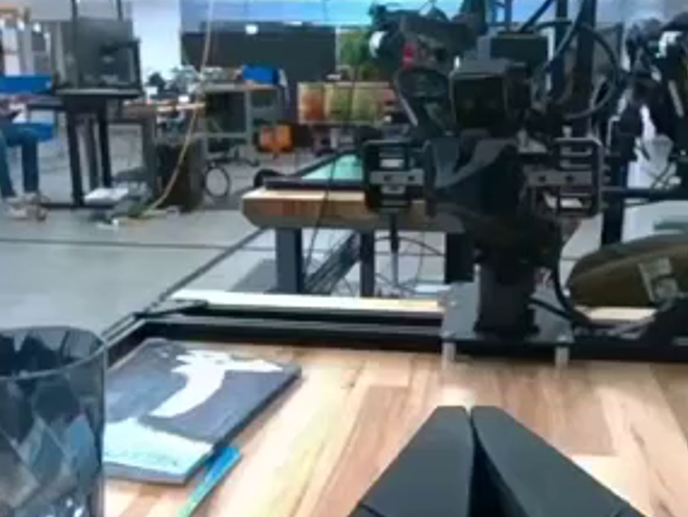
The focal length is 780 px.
Tell me how far into the scene the spot at (628,407) sits, measured from the camera. Answer in millimeters.
Answer:
621 mm.
Find the depth of the spot at (259,394). Answer in millimeters.
Answer:
651 mm.
Please compute the straight-line distance between the spot at (539,30) and the spot at (645,66). Answer in millimeters.
Answer:
1246 mm.
Is the spot at (539,30) further back in the scene than the spot at (645,66)? (yes/no)
Answer:
No.
the camera and the spot at (201,452) less than 290 mm apart? (yes/no)
Answer:
No.
how far apart the spot at (259,394) and the spot at (201,452)
Answer in millimeters.
Answer:
109 mm.
Give me the direct distance from the spot at (90,414) to the spot at (281,80). Answer in millimeters.
Answer:
5226 mm.
